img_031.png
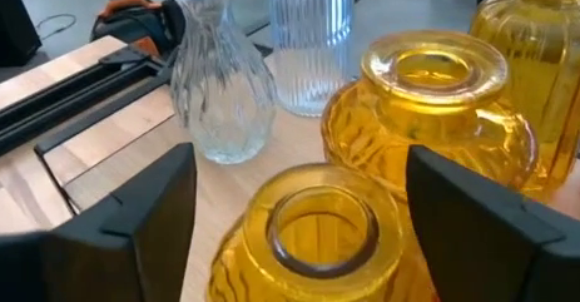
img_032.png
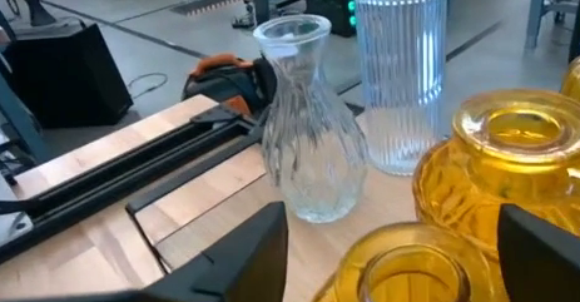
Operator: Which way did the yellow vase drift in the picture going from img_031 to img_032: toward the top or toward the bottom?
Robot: toward the bottom
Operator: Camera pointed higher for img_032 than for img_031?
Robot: yes
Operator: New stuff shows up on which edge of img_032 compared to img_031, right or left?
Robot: left
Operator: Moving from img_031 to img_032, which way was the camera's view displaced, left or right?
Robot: left
